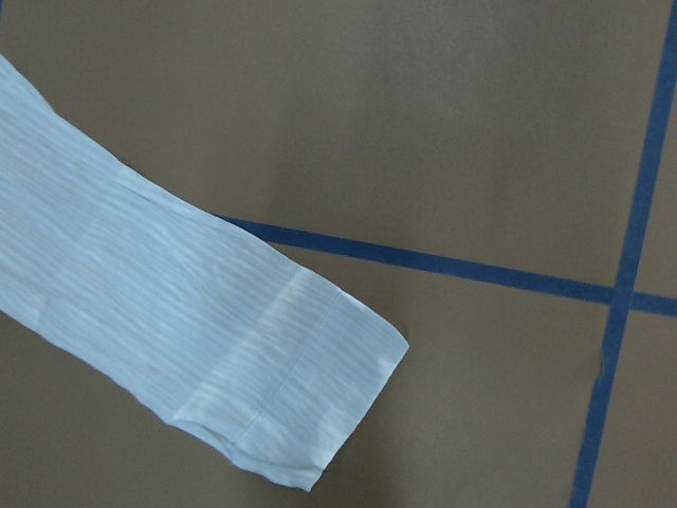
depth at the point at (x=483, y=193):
276 mm
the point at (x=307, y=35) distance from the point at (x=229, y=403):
222 mm
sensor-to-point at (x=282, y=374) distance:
289 mm
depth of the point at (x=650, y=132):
266 mm
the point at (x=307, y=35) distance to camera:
285 mm
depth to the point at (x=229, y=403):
293 mm
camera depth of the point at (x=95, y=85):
300 mm
